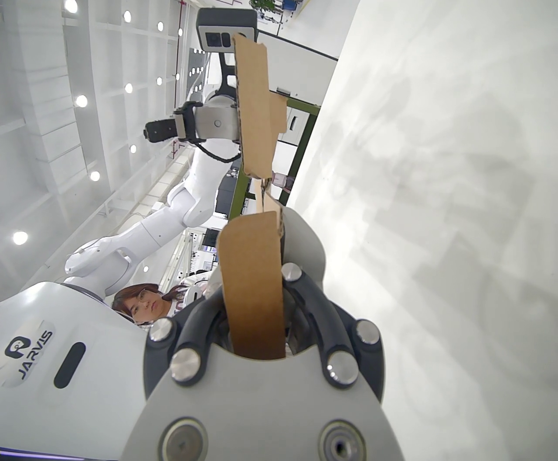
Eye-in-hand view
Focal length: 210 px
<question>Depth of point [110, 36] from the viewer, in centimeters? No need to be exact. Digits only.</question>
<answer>360</answer>
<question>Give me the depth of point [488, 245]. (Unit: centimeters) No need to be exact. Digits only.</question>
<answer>14</answer>
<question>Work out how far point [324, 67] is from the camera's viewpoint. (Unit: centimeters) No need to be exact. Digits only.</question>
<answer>131</answer>
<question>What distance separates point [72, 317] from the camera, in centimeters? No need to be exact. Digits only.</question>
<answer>33</answer>
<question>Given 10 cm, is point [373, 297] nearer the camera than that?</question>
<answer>no</answer>
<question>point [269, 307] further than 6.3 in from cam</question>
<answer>no</answer>
